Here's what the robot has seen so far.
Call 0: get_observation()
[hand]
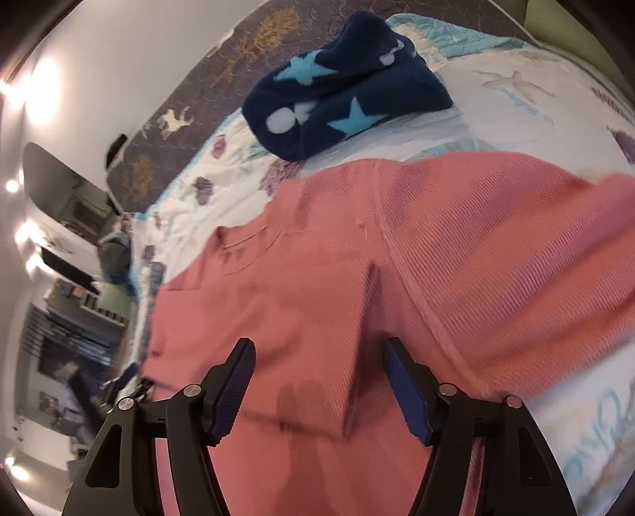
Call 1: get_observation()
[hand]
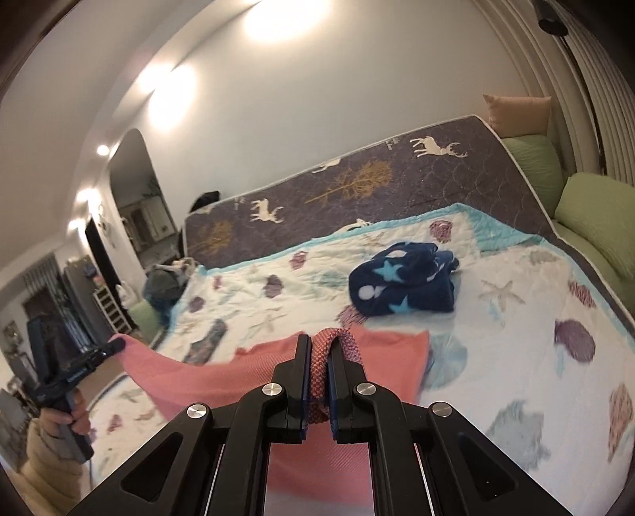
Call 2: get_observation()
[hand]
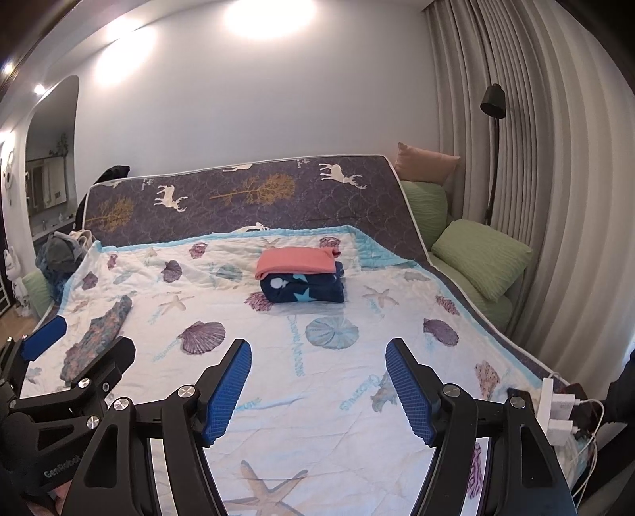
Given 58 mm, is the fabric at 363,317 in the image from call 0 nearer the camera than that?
No
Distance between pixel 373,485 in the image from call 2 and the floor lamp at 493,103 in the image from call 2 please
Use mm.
~1265 mm
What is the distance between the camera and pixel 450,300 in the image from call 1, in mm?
~396 mm
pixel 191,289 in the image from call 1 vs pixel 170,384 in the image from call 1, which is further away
Pixel 191,289 in the image from call 1
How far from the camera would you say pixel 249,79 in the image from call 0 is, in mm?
~597 mm
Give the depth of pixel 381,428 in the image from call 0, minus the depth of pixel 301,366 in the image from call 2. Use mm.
-317 mm
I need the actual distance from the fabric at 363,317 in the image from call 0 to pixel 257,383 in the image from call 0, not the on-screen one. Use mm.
~83 mm
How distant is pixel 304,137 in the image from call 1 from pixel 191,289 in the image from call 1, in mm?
~1072 mm
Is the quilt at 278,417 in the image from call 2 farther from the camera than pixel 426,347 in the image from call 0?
Yes
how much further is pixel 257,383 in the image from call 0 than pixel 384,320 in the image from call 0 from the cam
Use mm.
~33 mm
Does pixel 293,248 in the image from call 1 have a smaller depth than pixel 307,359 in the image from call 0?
No
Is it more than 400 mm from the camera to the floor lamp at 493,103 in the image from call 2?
Yes
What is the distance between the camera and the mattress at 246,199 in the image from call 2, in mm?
~1157 mm
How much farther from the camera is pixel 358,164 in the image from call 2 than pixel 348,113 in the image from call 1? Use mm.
173 mm
